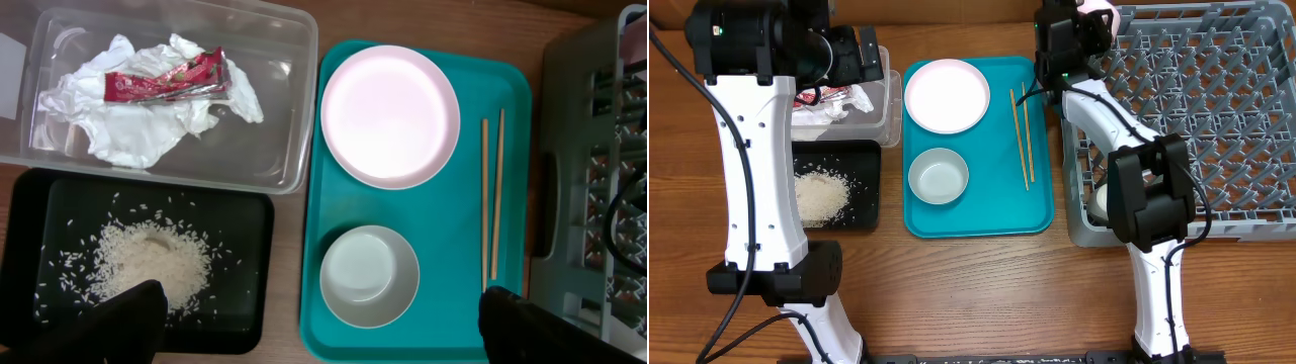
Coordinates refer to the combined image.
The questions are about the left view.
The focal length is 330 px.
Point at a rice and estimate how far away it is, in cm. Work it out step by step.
Pixel: (152, 264)
Endpoints: (99, 255), (208, 273)
Size in pixels = sqrt((208 - 99)^2 + (273 - 255)^2) = 110 px
Physical size ≈ 12.6 cm
Distance = focal length * physical size / size in pixels = 330 * 12.6 / 110 = 37.8 cm
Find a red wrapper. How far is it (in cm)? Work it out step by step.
Pixel: (166, 82)
Endpoints: (104, 99), (227, 70)
Size in pixels = sqrt((227 - 104)^2 + (99 - 70)^2) = 126 px
Physical size ≈ 13.3 cm
Distance = focal length * physical size / size in pixels = 330 * 13.3 / 126 = 34.8 cm
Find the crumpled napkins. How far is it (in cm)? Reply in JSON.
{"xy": [131, 131], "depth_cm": 37.4}
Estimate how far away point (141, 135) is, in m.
0.377
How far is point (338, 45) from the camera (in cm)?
42.6
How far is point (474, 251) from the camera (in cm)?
45.7
